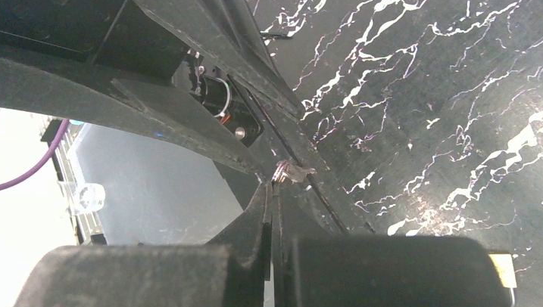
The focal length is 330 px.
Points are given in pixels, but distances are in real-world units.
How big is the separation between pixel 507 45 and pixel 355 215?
0.806 feet

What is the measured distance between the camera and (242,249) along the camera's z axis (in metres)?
0.075

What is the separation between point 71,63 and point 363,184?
0.345m

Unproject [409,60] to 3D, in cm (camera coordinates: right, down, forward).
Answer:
(16.1, -10.8, 37.6)

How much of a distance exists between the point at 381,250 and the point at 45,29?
0.449 feet

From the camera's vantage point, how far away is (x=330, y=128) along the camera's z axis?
434 millimetres

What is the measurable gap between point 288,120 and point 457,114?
8.58 inches

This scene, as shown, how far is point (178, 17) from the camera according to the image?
12.1 cm

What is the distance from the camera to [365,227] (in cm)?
40.4

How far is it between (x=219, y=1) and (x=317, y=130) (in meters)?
0.313

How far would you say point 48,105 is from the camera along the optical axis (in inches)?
4.94

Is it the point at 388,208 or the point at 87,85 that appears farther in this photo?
the point at 388,208

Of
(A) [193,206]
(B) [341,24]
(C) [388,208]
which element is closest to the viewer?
(C) [388,208]

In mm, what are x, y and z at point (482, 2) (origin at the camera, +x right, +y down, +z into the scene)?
(222, -159, 335)

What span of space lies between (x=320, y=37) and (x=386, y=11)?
0.091m

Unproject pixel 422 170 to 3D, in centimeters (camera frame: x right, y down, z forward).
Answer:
(16.9, 1.9, 36.4)

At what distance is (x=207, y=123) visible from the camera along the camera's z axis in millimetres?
160

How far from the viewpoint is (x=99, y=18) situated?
122 mm

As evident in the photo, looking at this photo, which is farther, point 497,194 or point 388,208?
point 388,208

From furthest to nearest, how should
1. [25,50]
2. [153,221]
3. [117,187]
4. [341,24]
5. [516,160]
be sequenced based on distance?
[117,187] > [153,221] > [341,24] > [516,160] > [25,50]

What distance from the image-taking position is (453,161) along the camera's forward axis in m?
0.346

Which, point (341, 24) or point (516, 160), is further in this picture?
point (341, 24)

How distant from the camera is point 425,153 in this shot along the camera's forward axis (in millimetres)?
364
